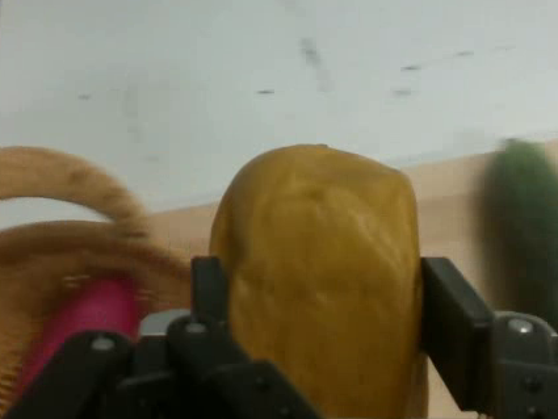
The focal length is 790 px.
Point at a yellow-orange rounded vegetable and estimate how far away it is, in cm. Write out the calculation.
Pixel: (314, 235)
Endpoints: (230, 288), (421, 278)
Size in the image = sqrt((421 - 230)**2 + (288 - 278)**2) = 191 px
Real size ~ 4.0 cm
Depth = focal length * real size / size in the image = 790 * 4.0 / 191 = 16.5 cm
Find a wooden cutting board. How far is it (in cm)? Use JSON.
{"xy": [445, 185], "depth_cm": 42.6}
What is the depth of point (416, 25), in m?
0.471
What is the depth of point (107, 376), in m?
0.123
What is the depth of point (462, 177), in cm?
42.6
